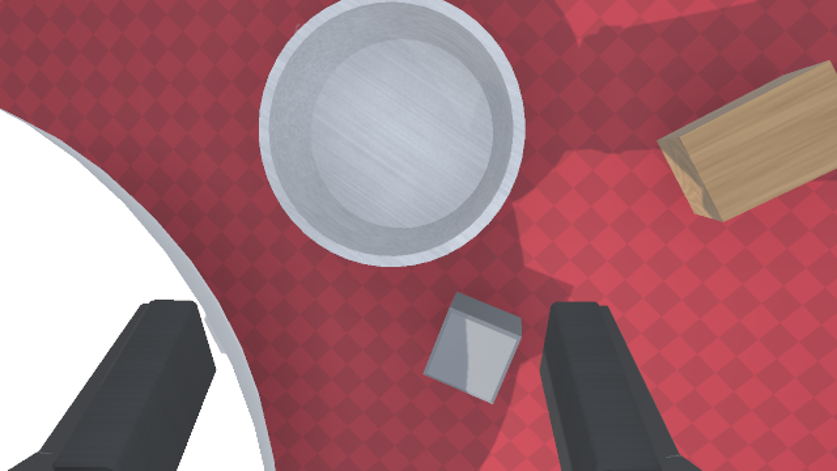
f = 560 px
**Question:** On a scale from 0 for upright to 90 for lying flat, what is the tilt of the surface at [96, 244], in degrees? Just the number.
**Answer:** 49

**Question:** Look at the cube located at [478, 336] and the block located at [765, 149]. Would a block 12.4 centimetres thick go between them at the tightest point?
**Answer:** no

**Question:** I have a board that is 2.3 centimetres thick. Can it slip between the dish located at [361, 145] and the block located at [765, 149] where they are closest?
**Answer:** yes

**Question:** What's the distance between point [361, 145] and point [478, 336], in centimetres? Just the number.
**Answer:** 7.8

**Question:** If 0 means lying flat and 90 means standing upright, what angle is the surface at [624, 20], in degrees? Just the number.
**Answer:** 0

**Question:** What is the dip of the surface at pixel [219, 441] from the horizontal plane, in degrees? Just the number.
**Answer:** 41

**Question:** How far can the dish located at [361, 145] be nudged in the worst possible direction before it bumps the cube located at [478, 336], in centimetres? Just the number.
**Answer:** 1.6

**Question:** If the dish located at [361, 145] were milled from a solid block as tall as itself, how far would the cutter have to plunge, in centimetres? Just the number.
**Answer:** 2.0

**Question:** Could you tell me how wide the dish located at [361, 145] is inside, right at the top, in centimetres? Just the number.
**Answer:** 7.9

